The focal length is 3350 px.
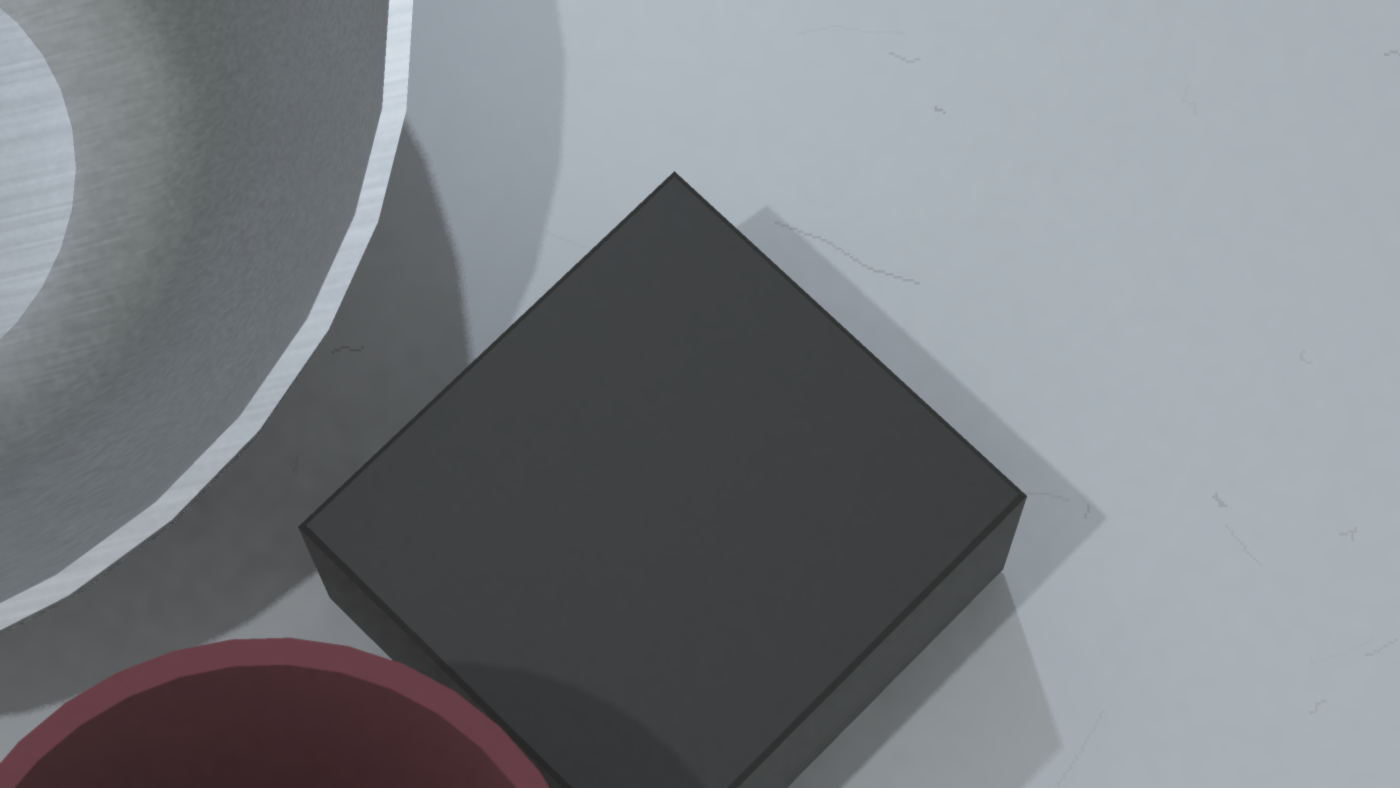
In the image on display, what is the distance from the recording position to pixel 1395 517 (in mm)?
457

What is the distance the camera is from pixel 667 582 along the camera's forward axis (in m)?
0.416

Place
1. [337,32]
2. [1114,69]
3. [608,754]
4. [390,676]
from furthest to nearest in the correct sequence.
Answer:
[1114,69], [337,32], [608,754], [390,676]

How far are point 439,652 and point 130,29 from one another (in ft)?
0.373

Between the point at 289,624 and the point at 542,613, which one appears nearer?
the point at 542,613

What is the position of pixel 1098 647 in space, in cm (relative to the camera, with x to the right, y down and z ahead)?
(5.4, 3.4, 45.2)

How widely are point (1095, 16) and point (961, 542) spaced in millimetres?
99

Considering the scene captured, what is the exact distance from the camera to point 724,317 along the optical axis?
42.6 centimetres

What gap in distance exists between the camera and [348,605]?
442 mm

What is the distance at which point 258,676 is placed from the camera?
1.192 ft

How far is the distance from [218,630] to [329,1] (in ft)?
0.282

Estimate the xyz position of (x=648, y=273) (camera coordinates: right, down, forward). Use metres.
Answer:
(-0.007, -0.015, 0.428)

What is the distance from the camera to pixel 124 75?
472mm

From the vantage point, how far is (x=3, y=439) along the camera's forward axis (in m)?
0.455

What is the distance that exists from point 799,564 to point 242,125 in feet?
0.342

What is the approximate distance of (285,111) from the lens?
45.3 centimetres

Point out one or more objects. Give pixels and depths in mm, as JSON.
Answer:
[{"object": "box", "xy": [668, 519], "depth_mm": 418}]

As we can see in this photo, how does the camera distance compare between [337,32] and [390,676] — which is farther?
[337,32]
